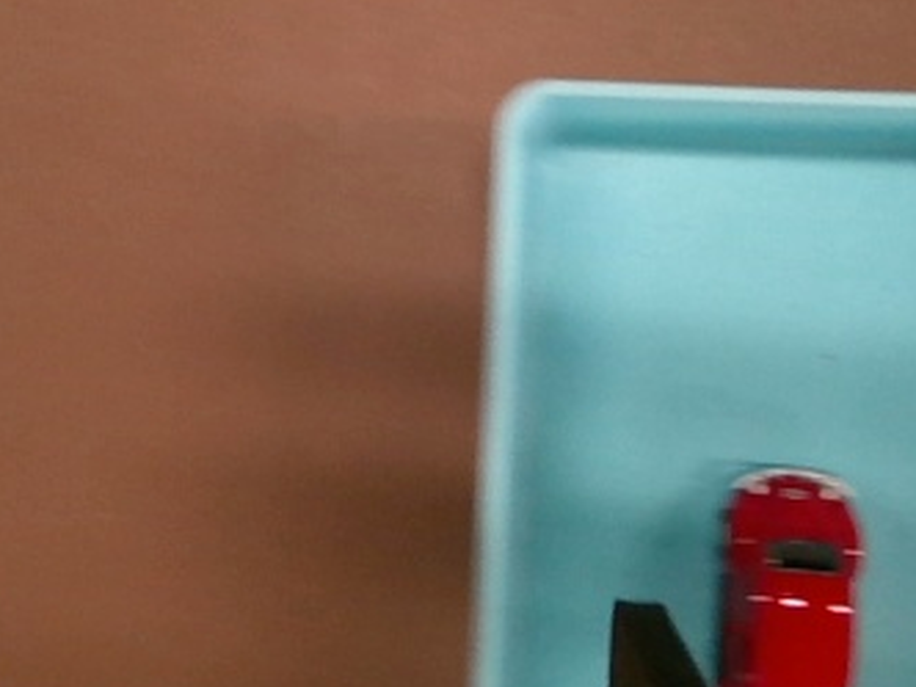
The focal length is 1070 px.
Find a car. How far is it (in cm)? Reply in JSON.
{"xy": [795, 553], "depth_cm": 35.8}
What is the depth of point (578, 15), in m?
0.394
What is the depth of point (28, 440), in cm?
43.4
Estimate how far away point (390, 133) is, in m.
0.406
